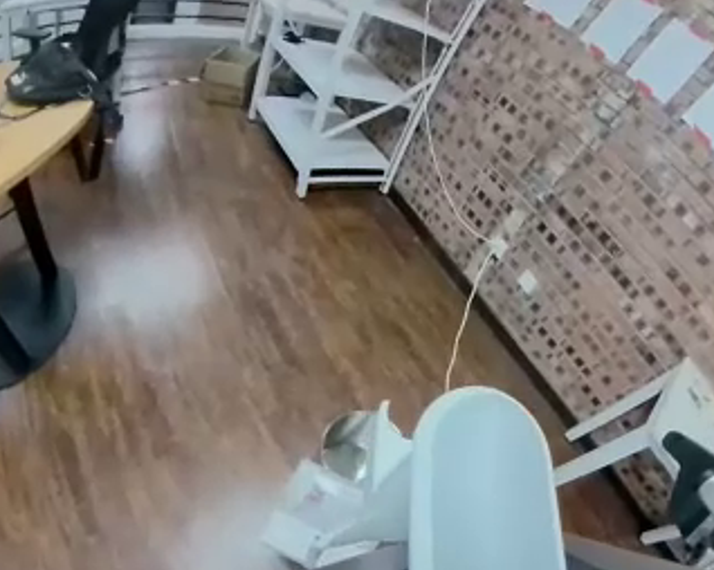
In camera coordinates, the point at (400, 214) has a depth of 2.19 m.
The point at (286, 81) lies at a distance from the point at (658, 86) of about 2.86 m.
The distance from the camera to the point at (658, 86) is 0.87 m.
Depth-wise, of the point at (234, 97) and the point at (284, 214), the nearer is the point at (284, 214).
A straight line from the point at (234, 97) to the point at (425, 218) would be 1.67 m long.
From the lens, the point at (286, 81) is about 3.01 m away.
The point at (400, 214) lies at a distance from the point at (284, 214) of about 0.71 m.
